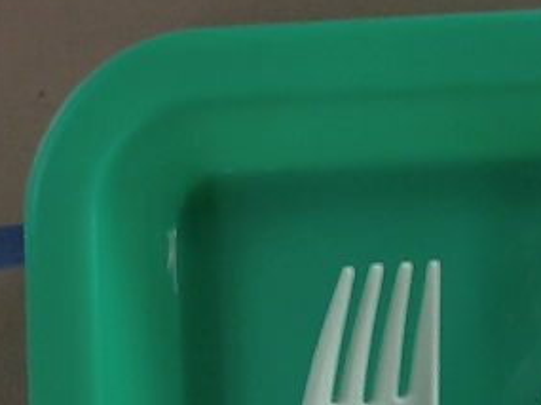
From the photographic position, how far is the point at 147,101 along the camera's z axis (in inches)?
6.76

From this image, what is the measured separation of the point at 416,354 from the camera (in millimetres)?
177

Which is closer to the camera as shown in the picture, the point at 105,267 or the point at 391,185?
the point at 105,267

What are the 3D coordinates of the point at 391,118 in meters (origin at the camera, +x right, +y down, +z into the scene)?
(0.025, -0.017, 0.180)

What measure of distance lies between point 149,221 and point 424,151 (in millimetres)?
61

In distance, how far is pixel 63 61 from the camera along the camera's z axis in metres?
0.211

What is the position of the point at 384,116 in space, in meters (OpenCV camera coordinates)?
(0.023, -0.017, 0.179)

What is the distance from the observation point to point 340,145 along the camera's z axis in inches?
7.50

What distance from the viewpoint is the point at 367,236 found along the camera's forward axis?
0.198 metres

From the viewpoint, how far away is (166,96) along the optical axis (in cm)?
17.2

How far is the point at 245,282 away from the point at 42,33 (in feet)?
0.247

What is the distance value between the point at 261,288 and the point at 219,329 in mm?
13

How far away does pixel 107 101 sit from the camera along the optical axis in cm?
17.2

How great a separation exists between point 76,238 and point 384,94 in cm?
6.5

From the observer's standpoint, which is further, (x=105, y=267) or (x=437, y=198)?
(x=437, y=198)

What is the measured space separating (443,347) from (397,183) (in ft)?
0.125

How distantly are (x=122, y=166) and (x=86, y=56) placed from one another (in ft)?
0.155

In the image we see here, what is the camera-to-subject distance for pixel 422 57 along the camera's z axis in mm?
167

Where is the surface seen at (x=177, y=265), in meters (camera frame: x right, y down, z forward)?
(-0.021, 0.014, 0.198)

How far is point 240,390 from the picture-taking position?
195 millimetres
